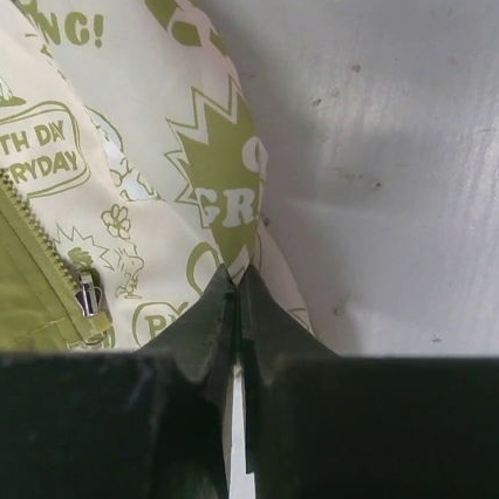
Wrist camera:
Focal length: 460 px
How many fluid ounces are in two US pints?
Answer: 32 fluid ounces
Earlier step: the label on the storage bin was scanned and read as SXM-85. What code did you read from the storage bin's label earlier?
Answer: The storage bin's label read SXM-85.
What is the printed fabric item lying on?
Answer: A scuffed, light grey surface
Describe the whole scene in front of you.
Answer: A cream fabric item with green cartoon-style prints and lettering lies on a scuffed, light grey surface. On the left, a zipper with a metal slider runs along a plain olive-green section. Your dark gripper fingers come in from the bottom and meet at the edge of the printed fabric.
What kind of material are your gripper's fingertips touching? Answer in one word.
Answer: Fabric
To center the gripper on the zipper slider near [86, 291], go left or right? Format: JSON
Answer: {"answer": "left"}
